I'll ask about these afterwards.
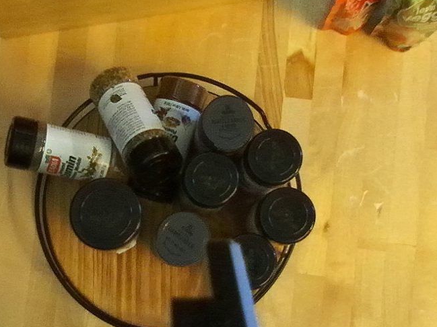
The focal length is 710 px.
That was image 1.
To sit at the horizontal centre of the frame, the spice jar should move right.
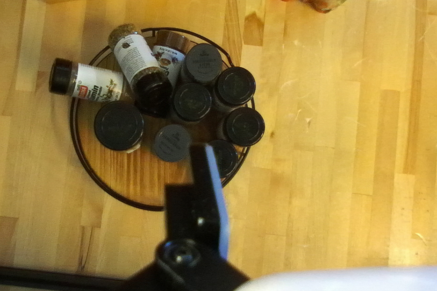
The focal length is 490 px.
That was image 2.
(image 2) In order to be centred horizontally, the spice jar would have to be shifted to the right.
